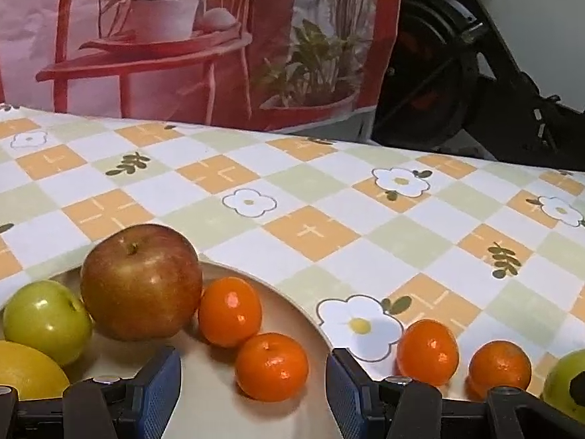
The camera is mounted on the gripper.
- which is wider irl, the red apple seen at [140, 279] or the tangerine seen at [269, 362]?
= red apple
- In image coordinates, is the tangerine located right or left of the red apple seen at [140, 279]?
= right
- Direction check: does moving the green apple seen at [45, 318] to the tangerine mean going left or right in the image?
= right
